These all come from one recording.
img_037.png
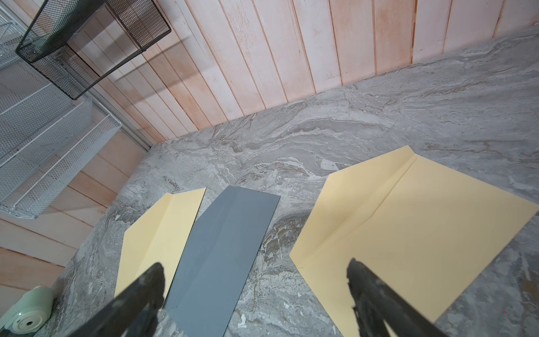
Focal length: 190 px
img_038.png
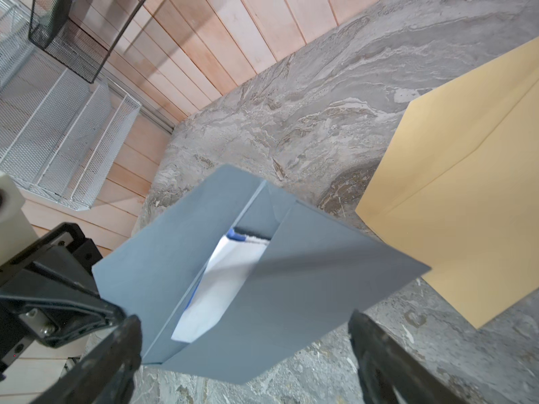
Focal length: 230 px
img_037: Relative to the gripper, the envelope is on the right.
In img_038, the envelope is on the right.
